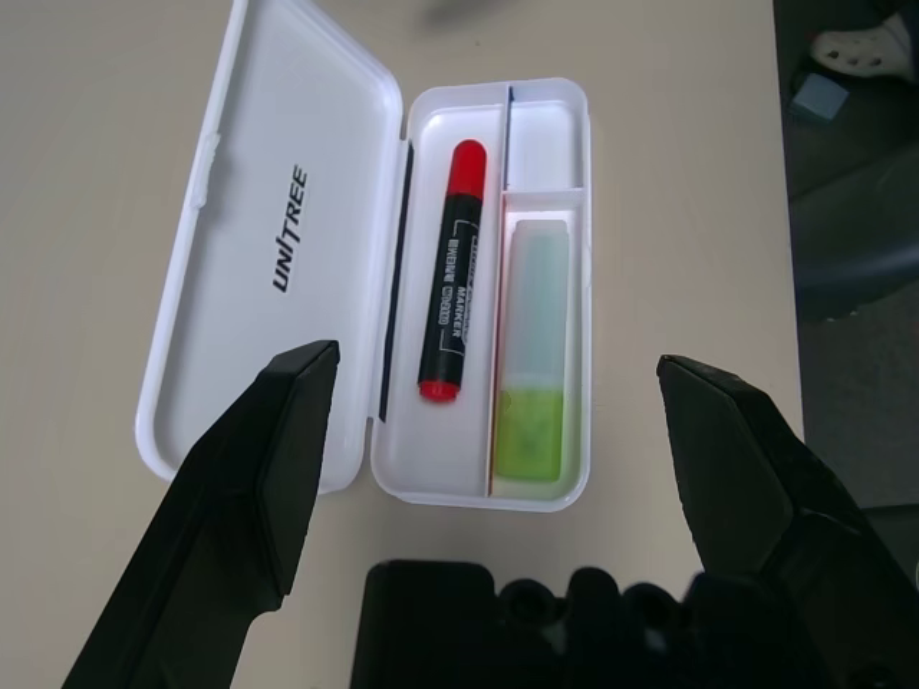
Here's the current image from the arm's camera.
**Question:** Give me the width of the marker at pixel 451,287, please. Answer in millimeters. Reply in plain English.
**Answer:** The width across the marker at pixel 451,287 works out to 16 millimetres.

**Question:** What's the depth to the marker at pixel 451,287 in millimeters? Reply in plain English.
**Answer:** The estimated depth of the marker at pixel 451,287 from the camera is 243 millimetres.

